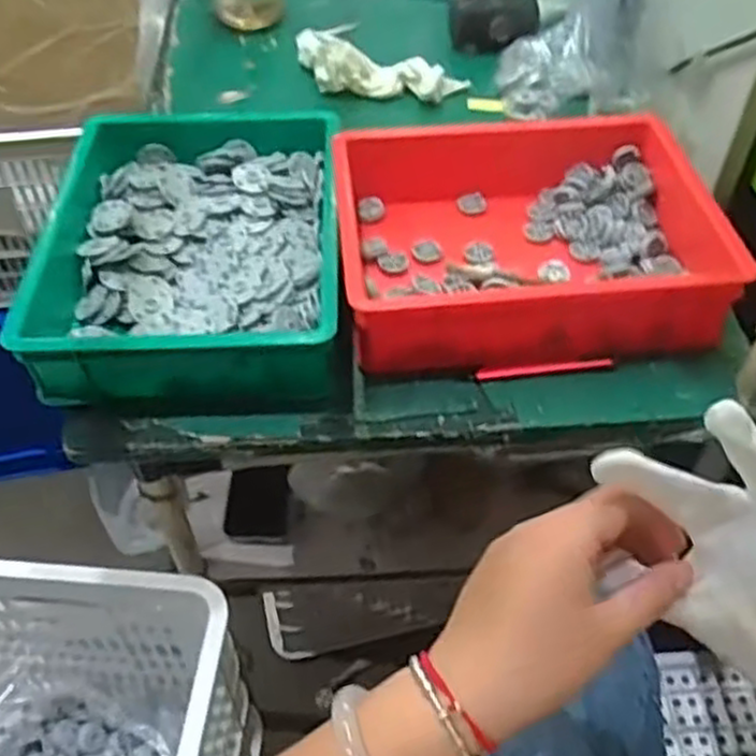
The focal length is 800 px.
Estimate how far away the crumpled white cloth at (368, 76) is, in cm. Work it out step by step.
Edge pixels: (298, 61), (470, 81)
True size ≈ 23.5 cm
Size in pixels = √((470 − 298)² + (81 − 61)²) = 173 px
Distance = focal length × true size / size in pixels = 800 × 23.5 / 173 = 108.7 cm
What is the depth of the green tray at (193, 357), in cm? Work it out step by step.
Edge pixels: (2, 329), (346, 329)
True size ≈ 34.4 cm
Size in pixels = 346 − 2 = 344 px
Distance = focal length × true size / size in pixels = 800 × 34.4 / 344 = 80.0 cm
